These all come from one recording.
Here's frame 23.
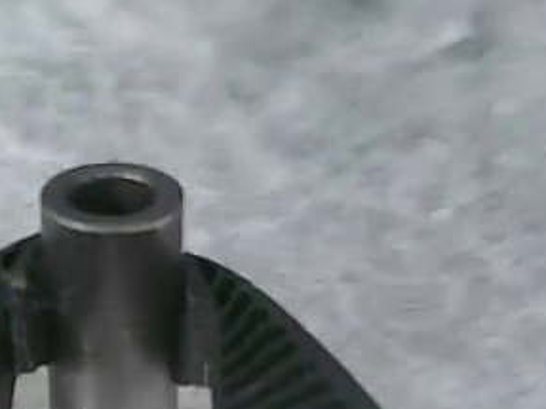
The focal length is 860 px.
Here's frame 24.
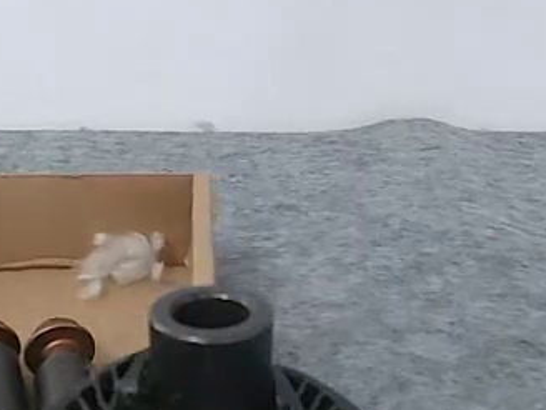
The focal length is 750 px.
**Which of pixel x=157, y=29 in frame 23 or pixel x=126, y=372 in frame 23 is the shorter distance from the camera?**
pixel x=126, y=372 in frame 23

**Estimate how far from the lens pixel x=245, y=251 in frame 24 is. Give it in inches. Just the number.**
12.1

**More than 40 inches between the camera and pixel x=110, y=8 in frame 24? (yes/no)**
No

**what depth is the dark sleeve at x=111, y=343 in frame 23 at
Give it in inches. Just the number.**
4.5

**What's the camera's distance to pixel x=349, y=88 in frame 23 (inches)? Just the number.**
6.8

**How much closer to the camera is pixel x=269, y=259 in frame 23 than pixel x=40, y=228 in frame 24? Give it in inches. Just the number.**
3.5

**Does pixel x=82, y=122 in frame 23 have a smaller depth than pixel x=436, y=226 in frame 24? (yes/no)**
Yes

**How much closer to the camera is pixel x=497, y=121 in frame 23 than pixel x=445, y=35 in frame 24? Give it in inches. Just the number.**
9.4

